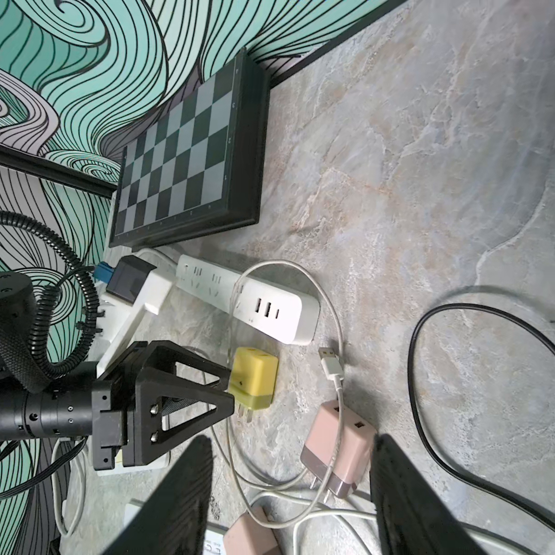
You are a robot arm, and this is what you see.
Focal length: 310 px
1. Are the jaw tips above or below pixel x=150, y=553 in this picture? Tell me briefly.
The jaw tips appear above pixel x=150, y=553 in the picture.
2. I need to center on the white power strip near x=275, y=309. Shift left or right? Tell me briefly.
That's left.
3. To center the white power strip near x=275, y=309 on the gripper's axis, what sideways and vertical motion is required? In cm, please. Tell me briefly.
Move 1.0 centimeters left and 6.0 centimeters down.
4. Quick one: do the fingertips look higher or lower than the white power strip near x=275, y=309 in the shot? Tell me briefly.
In the shot, the fingertips appear lower than the white power strip near x=275, y=309.
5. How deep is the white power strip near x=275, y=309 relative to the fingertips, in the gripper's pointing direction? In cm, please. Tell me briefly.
Approx. 17.1 centimeters.
